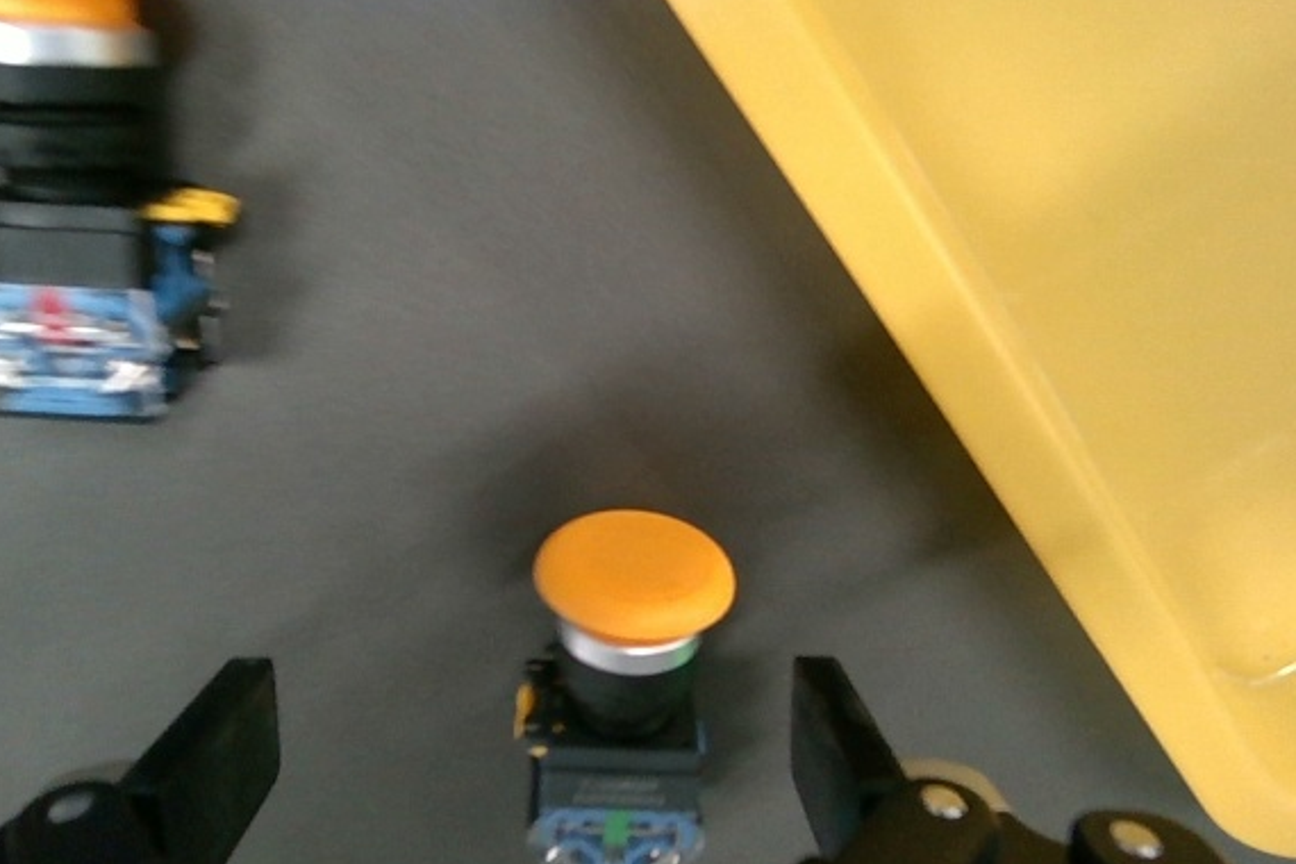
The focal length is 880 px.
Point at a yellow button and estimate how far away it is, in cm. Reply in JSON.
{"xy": [637, 578], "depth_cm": 16.7}
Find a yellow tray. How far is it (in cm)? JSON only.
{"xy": [1006, 46], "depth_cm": 16.1}
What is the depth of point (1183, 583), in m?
0.197
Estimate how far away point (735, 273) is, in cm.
17.3
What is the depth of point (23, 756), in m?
0.203
